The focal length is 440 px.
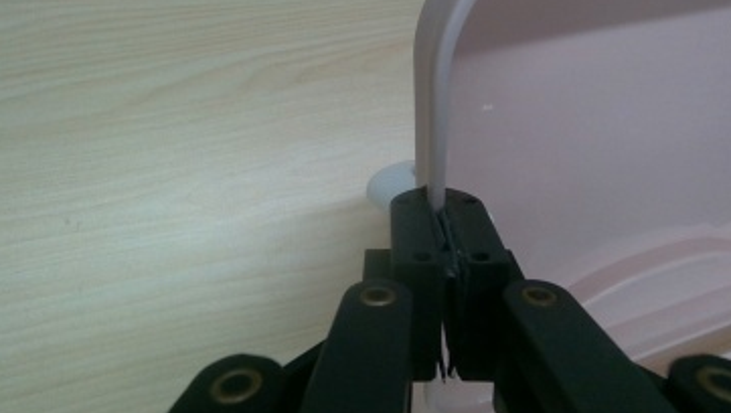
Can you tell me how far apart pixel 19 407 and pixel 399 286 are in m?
0.280

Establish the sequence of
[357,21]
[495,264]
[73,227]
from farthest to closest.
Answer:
[357,21]
[73,227]
[495,264]

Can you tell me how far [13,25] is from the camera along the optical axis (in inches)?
10.55

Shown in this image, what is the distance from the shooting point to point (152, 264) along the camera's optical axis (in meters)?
0.269

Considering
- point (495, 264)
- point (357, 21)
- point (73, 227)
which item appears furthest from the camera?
point (357, 21)

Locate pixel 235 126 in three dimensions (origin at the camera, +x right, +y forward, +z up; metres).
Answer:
(-0.082, 0.283, 0.051)

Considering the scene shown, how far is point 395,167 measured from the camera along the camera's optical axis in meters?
0.293

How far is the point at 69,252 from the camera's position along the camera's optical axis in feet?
0.863

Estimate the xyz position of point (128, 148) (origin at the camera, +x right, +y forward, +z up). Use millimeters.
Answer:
(-143, 272, 35)

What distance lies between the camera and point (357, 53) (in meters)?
0.299

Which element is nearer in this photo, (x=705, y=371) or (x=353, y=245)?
(x=705, y=371)

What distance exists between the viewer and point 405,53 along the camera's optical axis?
0.304m

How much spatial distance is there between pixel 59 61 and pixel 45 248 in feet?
0.363

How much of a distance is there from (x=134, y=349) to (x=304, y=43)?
216 millimetres

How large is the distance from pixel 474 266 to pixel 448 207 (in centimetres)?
3.1

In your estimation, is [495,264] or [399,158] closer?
[495,264]

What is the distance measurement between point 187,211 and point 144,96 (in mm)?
76

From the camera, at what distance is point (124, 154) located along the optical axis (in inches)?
10.69

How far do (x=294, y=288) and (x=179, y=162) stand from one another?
0.345ft

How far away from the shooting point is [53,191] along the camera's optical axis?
0.866ft

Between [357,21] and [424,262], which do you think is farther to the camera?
[357,21]

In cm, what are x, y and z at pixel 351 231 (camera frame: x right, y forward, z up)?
(-0.9, 28.9, -1.6)

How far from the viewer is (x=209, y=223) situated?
0.905 feet
